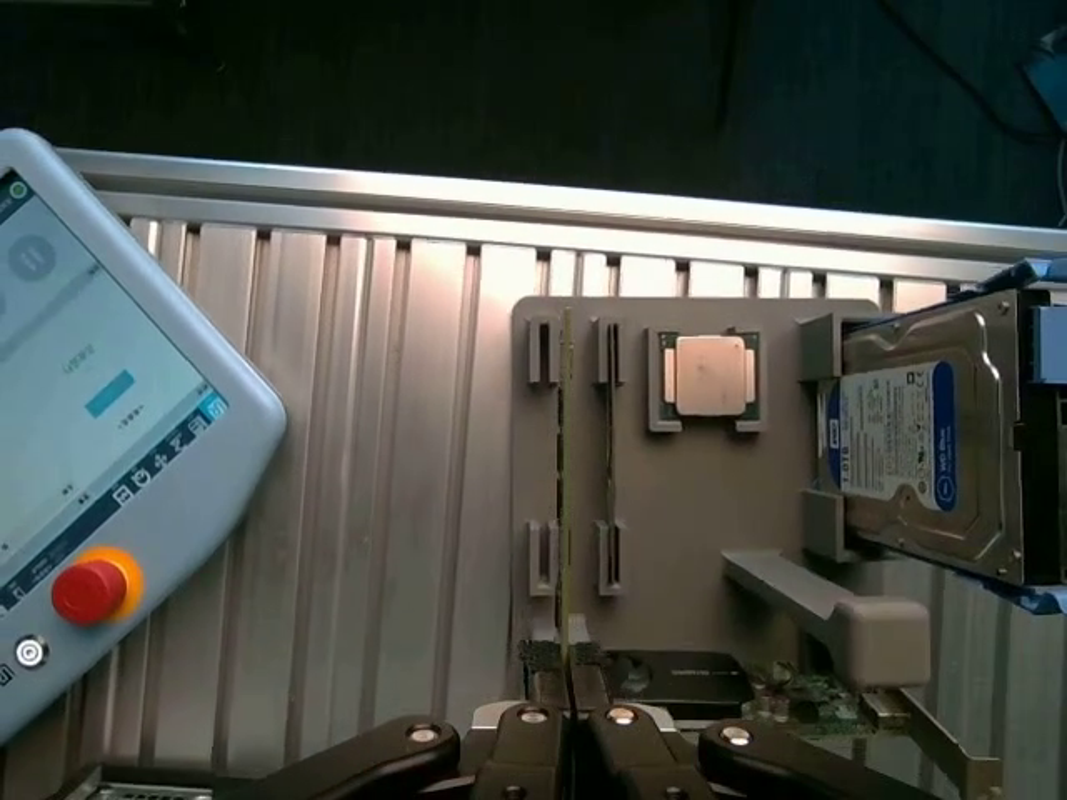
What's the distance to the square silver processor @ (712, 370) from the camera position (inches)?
Depth: 13.8 inches.
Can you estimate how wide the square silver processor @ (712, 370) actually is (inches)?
My estimate is 1.8 inches.
